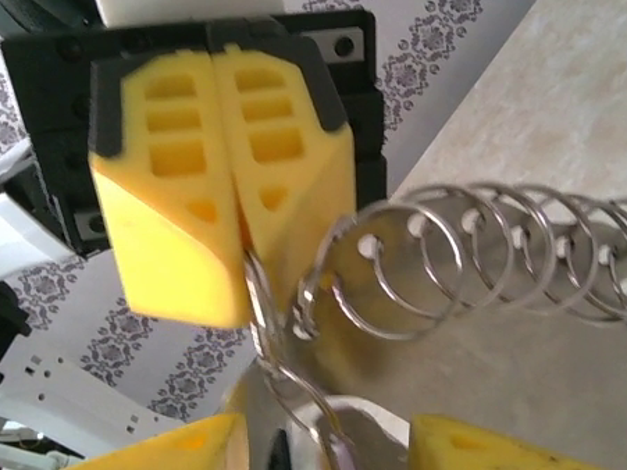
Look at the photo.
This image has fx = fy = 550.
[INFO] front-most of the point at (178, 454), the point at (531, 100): point at (178, 454)
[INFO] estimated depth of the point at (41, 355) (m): 0.46
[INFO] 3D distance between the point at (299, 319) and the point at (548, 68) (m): 0.58
